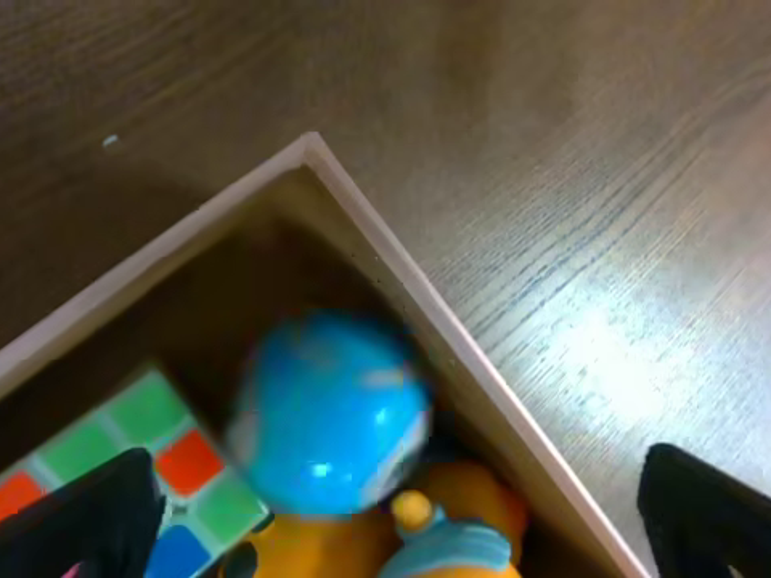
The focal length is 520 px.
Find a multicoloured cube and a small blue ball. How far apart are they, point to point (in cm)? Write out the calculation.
Multicoloured cube: pixel (143, 419), depth ≈ 14.6 cm
Small blue ball: pixel (326, 435), depth ≈ 15.8 cm
Gap across the image ≈ 5.1 cm
Depth gap = 15.8 − 14.6 = 1.2 cm
Total distance = √(gap across the image² + depth gap²) = √(5.1² + 1.2²) = 5.2 cm
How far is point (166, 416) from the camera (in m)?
0.148
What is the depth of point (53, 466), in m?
0.138
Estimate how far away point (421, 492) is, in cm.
18.9
